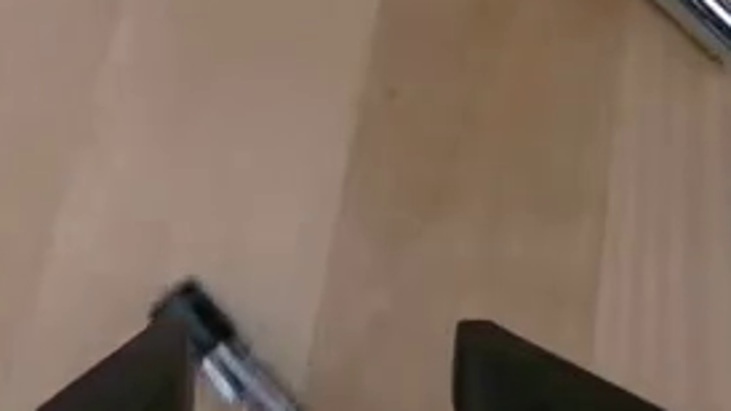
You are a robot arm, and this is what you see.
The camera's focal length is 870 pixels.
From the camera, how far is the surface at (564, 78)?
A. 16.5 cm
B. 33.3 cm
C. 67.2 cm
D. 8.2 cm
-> A. 16.5 cm
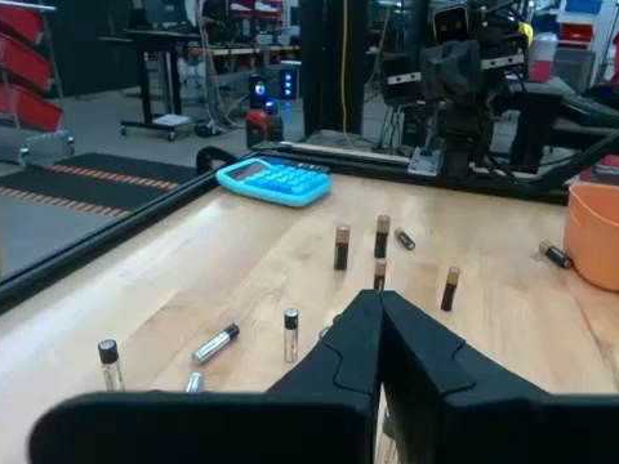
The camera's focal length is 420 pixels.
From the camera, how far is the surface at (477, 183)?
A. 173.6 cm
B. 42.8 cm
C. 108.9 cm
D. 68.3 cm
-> D. 68.3 cm
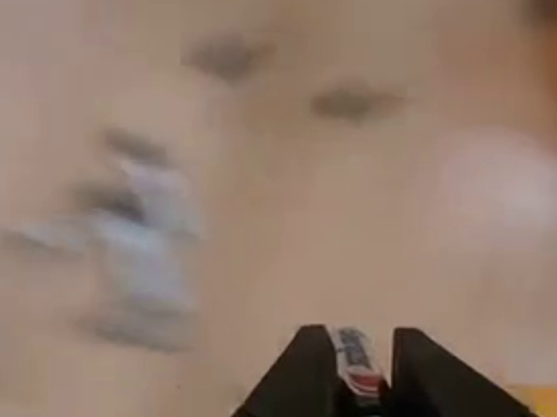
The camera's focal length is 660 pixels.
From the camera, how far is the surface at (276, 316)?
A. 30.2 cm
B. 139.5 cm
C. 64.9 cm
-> A. 30.2 cm
